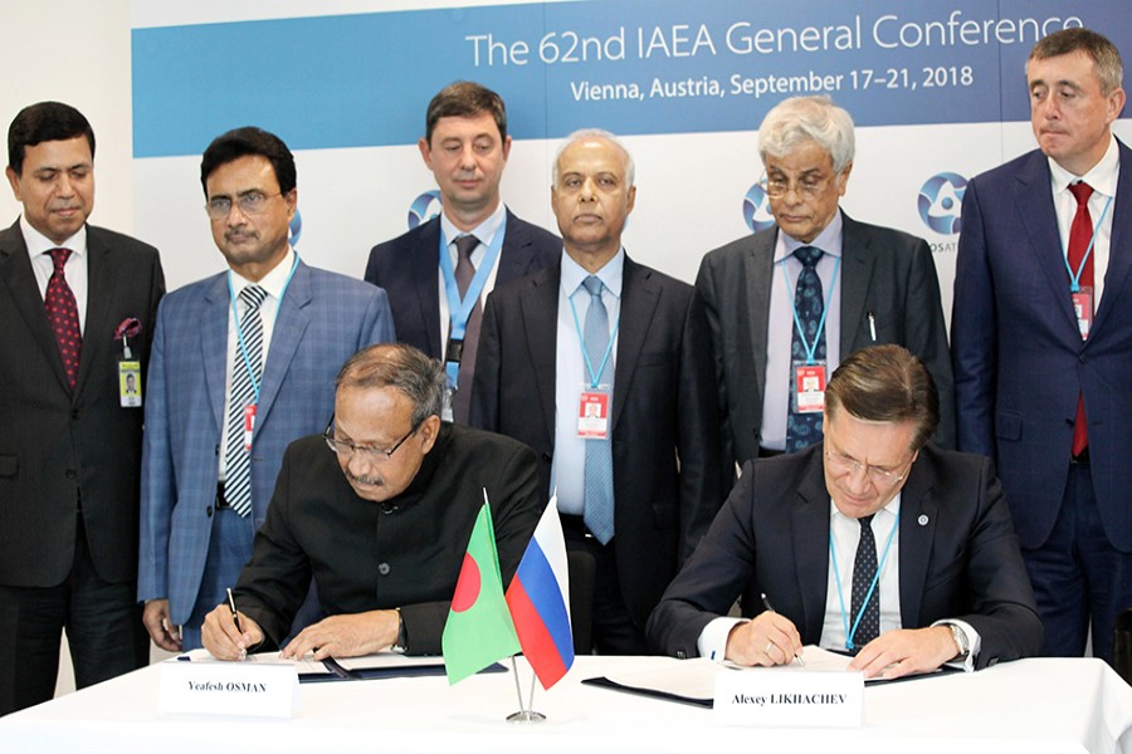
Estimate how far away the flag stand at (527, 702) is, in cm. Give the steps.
Edges: (515, 655), (511, 723)
Real size ≈ 12.0 cm
Size in pixels = sqrt((515 - 511)^2 + (723 - 655)^2) = 68 px
Focal length ≈ 1450 px
Depth = focal length * real size / size in pixels = 1450 * 12.0 / 68 = 255.9 cm
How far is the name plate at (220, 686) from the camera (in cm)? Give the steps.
Edges: (158, 685), (299, 692)
Real size ≈ 25.0 cm
Size in pixels = sqrt((299 - 158)^2 + (692 - 685)^2) = 141 px
Depth = focal length * real size / size in pixels = 1450 * 25.0 / 141 = 257.1 cm
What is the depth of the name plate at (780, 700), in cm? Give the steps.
Edges: (714, 694), (864, 698)
Real size ≈ 25.0 cm
Size in pixels = sqrt((864 - 714)^2 + (698 - 694)^2) = 150 px
Depth = focal length * real size / size in pixels = 1450 * 25.0 / 150 = 241.7 cm
